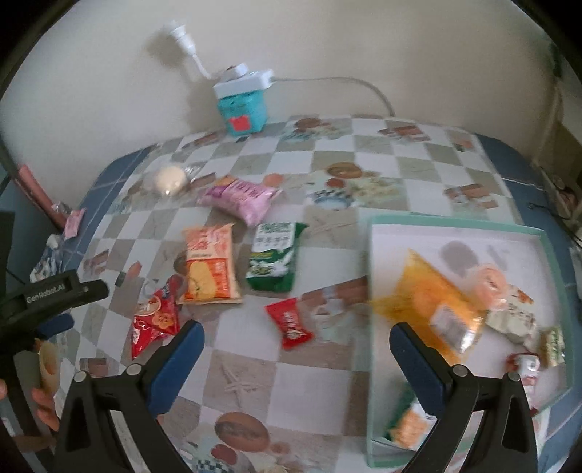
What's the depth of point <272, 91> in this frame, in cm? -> Approximately 37.6 cm.
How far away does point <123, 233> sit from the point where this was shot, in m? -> Approximately 0.316 m.
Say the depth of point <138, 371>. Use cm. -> Approximately 6.1 cm.
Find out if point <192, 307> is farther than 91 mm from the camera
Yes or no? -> Yes.
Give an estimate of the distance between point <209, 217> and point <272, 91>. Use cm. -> Approximately 31.5 cm.
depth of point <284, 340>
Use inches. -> Approximately 7.6 in.
